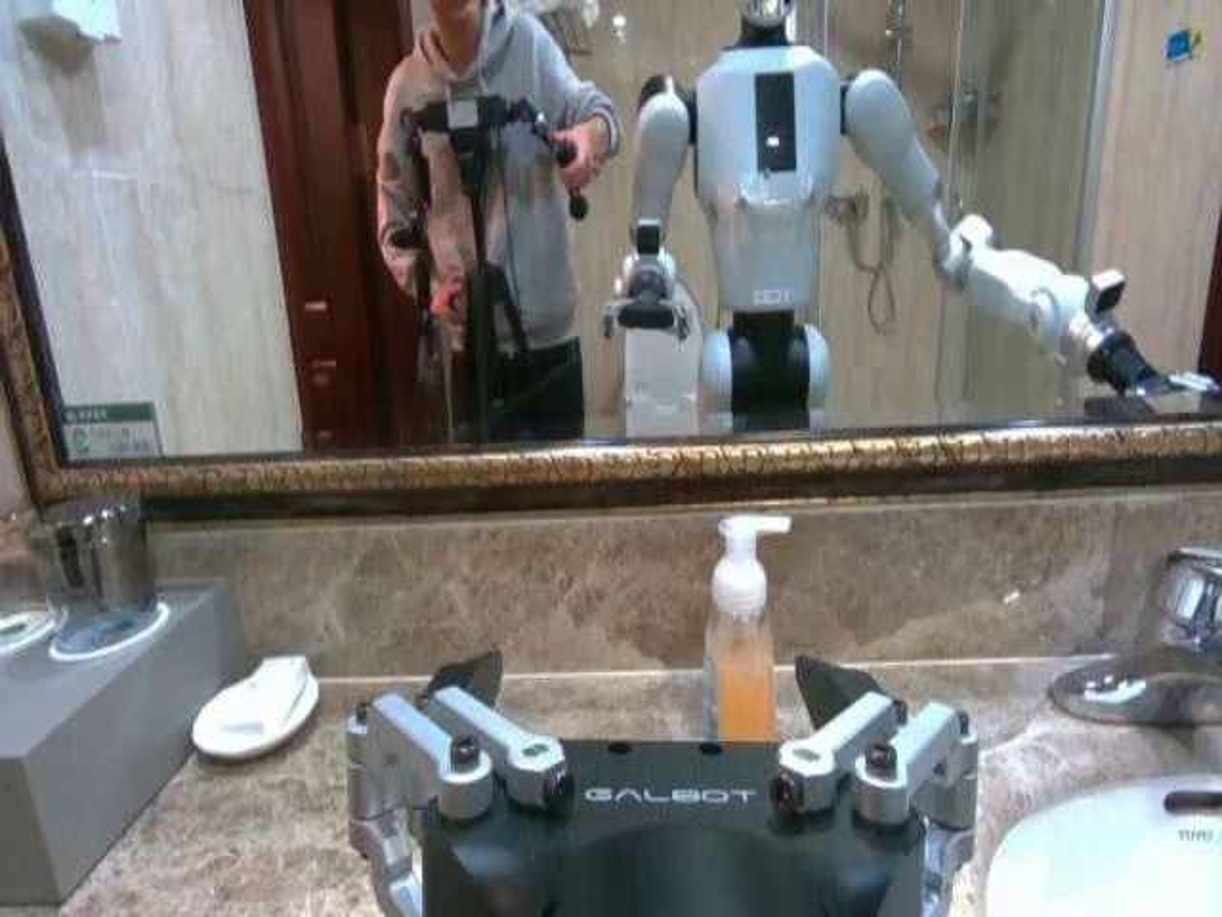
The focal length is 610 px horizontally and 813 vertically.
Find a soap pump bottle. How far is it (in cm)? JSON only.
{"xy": [739, 686], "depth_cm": 38.8}
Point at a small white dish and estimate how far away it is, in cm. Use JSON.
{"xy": [260, 711], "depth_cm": 44.4}
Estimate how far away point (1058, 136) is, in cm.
181.5
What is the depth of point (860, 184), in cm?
205.6
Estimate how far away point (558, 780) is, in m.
0.11
